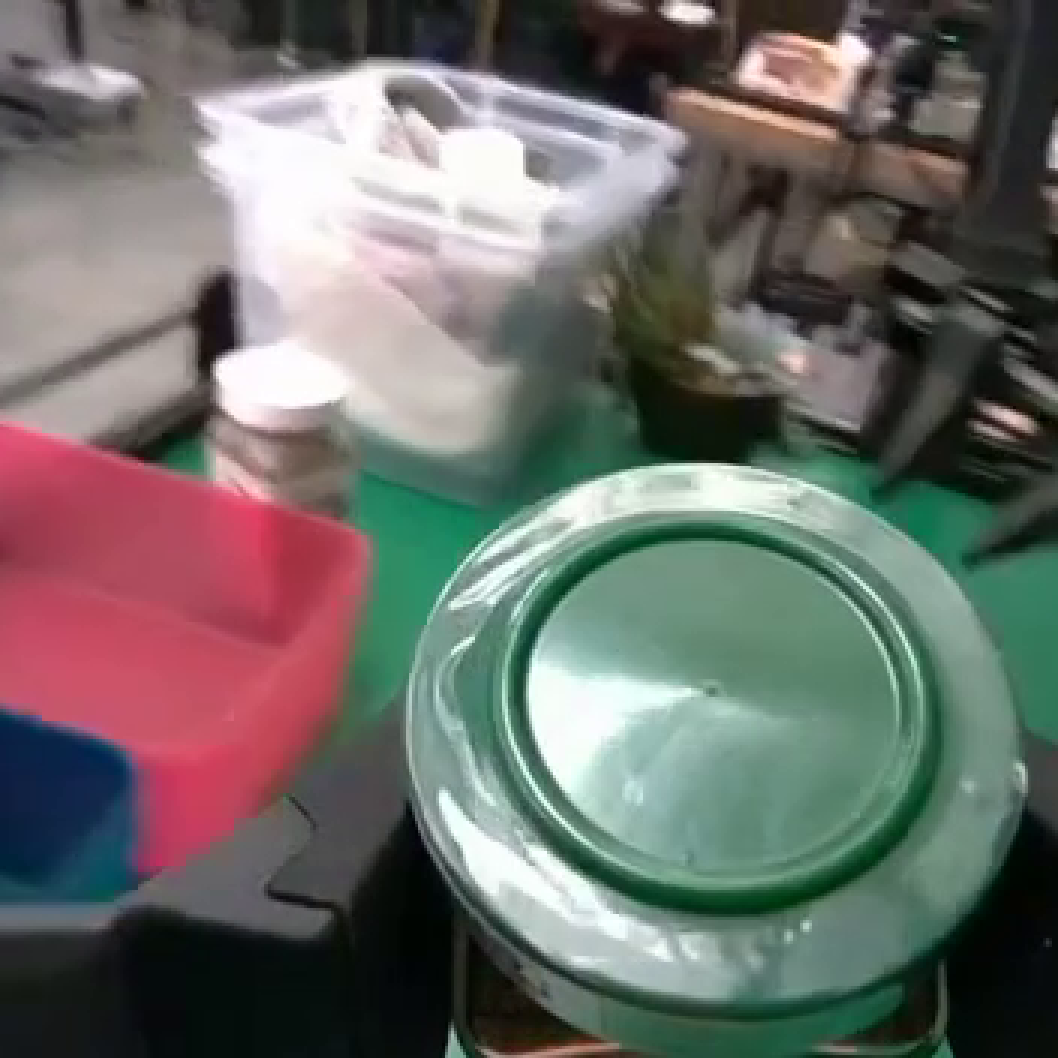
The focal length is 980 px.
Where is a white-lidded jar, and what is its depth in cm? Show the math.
Position in the image: (281, 440)
Edges: (213, 418), (347, 433)
Apparent size = sqrt((347 - 213)^2 + (433 - 418)^2) = 135 px
True size ≈ 4.9 cm
Depth = focal length * true size / apparent size = 980 * 4.9 / 135 = 35.6 cm
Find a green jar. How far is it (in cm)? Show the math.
Position in the image: (713, 725)
Edges: (428, 623), (979, 899)
Apparent size = sqrt((979 - 428)^2 + (899 - 623)^2) = 616 px
True size ≈ 4.4 cm
Depth = focal length * true size / apparent size = 980 * 4.4 / 616 = 7.0 cm
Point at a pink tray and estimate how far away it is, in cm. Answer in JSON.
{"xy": [121, 599], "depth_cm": 40.2}
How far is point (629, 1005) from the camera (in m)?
0.063
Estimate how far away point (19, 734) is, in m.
0.264
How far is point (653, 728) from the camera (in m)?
0.070
